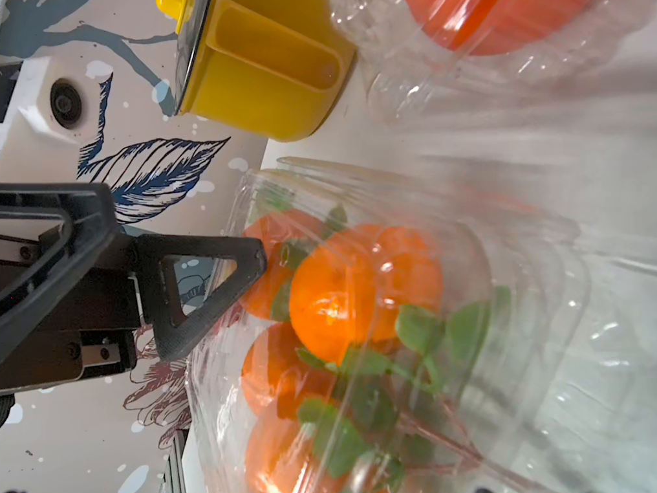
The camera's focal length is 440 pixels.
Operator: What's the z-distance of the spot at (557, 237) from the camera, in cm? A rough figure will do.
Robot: 17 centimetres or so.
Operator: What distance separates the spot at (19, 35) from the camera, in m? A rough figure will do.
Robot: Close to 0.46 metres.
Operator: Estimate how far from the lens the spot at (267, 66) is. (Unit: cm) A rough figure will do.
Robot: Close to 29 centimetres.
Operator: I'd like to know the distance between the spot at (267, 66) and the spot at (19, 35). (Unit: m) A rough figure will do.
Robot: It comes to 0.38 metres.
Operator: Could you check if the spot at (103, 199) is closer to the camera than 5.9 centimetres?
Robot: no
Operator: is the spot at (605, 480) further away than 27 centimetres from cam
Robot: no
